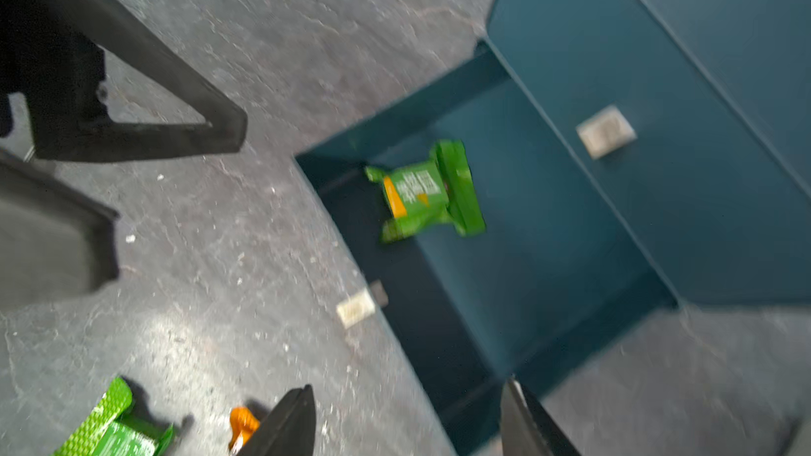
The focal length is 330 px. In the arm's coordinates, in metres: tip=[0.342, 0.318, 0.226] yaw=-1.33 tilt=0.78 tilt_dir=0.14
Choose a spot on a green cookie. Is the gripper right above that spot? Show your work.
Green cookie: at (423, 193)
Spot straight below the gripper: (379, 367)
Gap right in the picture ~ 0.024 m
Gap up in the picture ~ 0.115 m
Picture right, in the arm's axes = (cos(yaw), sin(yaw)) = (cos(-1.33), sin(-1.33)) = (0.238, -0.971)
Picture up, in the arm's axes = (-sin(yaw), cos(yaw)) = (0.971, 0.238)
Move = gap right * picture right + gap up * picture up = 0.024 * (0.238, -0.971) + 0.115 * (0.971, 0.238) = (0.117, 0.004) m
Goal = tip + move = (0.342, 0.318) + (0.117, 0.004) = (0.459, 0.322) m
Length of the move = sqrt(0.117**2 + 0.004**2) = 0.117 m
Lined up (within 0.02 m)? 0.117 >= 0.02, so no
